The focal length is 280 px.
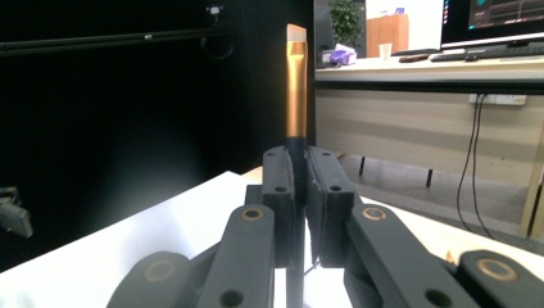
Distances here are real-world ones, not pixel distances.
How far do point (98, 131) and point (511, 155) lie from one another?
1.677 m

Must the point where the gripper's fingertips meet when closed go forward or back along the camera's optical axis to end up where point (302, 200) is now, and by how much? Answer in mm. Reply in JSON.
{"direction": "back", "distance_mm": 23}

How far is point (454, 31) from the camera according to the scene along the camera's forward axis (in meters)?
1.413

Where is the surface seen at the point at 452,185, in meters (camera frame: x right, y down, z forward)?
(1.065, 0.189, 1.631)

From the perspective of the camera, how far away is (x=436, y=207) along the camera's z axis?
4.839 ft

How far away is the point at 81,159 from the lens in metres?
1.094

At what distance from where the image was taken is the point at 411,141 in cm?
139.0

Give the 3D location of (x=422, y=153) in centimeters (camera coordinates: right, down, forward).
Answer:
(74.6, 0.0, 136.9)

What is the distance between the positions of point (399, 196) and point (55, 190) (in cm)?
167.4

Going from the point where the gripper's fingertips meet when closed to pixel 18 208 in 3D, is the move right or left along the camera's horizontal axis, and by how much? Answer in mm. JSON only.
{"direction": "left", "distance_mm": 241}

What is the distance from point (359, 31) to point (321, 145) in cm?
320.5

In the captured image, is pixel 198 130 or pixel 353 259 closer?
pixel 353 259

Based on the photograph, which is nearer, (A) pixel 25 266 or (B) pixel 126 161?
(A) pixel 25 266

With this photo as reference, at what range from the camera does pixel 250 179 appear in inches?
21.65

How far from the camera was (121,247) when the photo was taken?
15.88 inches

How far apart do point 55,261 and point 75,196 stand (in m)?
0.852

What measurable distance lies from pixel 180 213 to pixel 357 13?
456.2cm

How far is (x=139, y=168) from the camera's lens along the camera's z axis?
49.91 inches

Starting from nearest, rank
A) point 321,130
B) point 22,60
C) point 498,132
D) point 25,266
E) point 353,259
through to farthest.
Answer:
point 353,259 → point 25,266 → point 22,60 → point 498,132 → point 321,130

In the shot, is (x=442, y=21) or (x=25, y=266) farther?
(x=442, y=21)

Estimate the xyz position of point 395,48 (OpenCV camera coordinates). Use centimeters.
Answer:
(157.0, -132.8, 350.1)

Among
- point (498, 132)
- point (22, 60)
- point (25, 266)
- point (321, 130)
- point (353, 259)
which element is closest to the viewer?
point (353, 259)

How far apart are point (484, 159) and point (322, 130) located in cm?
85.2

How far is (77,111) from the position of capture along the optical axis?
3.490ft

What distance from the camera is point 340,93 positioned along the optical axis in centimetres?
158.5

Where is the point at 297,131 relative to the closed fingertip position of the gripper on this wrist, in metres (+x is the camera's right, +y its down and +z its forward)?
(-0.001, -0.013, -0.026)

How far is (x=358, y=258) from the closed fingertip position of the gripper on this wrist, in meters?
0.049
